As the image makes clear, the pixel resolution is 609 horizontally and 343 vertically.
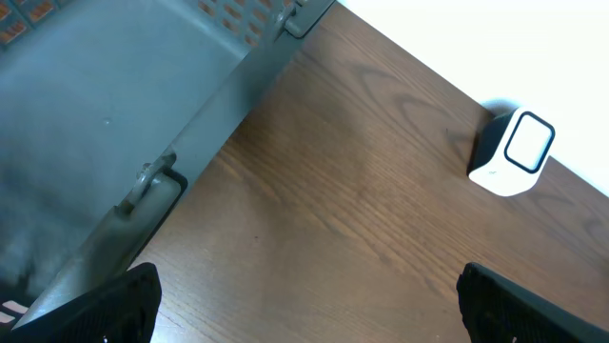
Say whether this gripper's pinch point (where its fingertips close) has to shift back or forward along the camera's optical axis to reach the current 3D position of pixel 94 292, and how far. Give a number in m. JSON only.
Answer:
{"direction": "back", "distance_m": 0.023}

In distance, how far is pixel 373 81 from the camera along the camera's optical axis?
1.677 feet

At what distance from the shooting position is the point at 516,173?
472 millimetres

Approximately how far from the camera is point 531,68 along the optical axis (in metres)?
0.46

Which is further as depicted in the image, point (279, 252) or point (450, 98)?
point (450, 98)

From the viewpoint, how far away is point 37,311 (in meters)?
0.10

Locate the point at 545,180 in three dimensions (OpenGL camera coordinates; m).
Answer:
(0.453, -0.016, -0.578)

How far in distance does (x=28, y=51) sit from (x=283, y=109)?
30.0cm

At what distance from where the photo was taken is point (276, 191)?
0.42m

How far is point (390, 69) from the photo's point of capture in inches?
20.77

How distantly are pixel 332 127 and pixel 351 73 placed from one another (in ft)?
0.34

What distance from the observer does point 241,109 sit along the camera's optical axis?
0.13 m

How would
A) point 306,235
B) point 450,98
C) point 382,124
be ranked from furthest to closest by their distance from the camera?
point 450,98 → point 382,124 → point 306,235

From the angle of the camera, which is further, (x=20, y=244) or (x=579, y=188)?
(x=579, y=188)

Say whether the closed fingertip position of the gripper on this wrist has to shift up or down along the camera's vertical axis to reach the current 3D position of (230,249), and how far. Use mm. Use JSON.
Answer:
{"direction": "down", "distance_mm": 61}

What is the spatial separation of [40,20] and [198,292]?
35.6 cm

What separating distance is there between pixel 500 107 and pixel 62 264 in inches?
26.60

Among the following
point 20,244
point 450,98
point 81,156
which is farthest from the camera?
point 450,98

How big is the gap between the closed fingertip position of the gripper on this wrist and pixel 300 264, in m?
0.32

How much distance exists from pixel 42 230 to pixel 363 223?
0.37 meters

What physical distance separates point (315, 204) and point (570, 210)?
1.685 feet

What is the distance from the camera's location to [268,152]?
0.43 meters

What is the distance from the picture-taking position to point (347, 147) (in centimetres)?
46.6

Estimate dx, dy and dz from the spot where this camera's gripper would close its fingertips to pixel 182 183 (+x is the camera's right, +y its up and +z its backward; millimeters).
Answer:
(-47, 29, -24)

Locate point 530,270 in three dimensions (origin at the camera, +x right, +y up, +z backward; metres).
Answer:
(0.380, -0.166, -0.517)

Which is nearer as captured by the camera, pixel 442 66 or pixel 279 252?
pixel 279 252

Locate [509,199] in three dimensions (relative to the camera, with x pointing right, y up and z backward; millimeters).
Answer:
(358, -48, -539)
